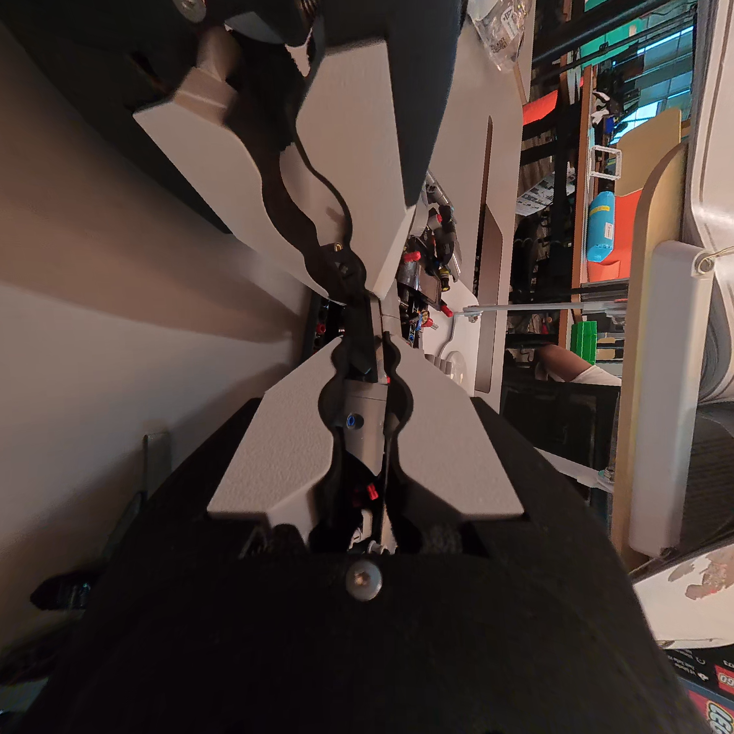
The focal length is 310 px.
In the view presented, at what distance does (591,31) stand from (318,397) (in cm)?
100.5

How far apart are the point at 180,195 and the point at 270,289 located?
0.063 meters

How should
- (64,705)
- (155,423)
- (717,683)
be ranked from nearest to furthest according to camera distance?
(64,705)
(155,423)
(717,683)

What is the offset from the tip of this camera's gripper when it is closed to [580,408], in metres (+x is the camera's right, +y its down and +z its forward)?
(0.640, 0.139, 0.770)

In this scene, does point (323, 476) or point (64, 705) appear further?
point (323, 476)

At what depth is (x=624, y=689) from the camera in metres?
0.039

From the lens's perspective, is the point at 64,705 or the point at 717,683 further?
the point at 717,683

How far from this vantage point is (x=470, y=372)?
385mm

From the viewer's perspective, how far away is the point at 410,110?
2.80 inches

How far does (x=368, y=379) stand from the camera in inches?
5.92

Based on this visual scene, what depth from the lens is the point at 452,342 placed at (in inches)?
13.00

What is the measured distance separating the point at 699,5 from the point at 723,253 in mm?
127

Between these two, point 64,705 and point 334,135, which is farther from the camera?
point 334,135

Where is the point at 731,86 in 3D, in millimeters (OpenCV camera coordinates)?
(192, -148, 163)

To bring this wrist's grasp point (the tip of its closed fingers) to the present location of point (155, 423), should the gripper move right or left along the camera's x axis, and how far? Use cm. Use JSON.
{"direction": "left", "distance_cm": 8.3}

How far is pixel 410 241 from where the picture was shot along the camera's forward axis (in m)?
0.186

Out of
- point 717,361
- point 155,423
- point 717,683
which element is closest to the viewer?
point 155,423

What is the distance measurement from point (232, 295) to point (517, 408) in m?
1.140

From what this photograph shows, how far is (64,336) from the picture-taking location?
98 mm

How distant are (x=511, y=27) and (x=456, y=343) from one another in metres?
0.355

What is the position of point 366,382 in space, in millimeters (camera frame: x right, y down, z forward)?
(0, 7, 151)

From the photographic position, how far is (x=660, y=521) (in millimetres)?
207

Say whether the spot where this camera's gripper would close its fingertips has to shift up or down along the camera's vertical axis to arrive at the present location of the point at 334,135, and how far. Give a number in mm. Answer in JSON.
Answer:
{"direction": "up", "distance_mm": 43}

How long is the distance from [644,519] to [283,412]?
271mm

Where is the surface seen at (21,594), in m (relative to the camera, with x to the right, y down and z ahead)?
(-0.104, 0.069, 0.093)

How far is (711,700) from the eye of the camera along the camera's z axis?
28.2cm

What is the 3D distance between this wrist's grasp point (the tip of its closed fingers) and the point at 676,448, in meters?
0.206
